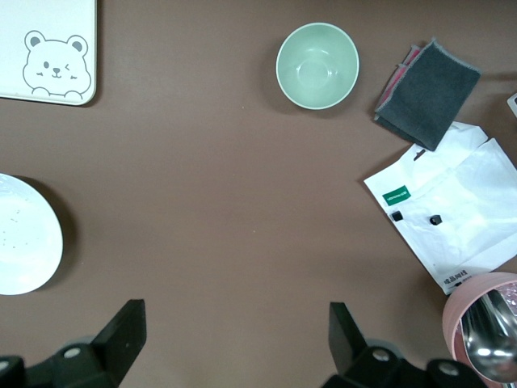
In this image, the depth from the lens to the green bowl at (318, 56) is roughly 48.9cm.
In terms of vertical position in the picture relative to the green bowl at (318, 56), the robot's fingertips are further down.
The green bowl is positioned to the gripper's right.
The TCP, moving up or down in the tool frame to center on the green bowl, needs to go 23.7cm up.
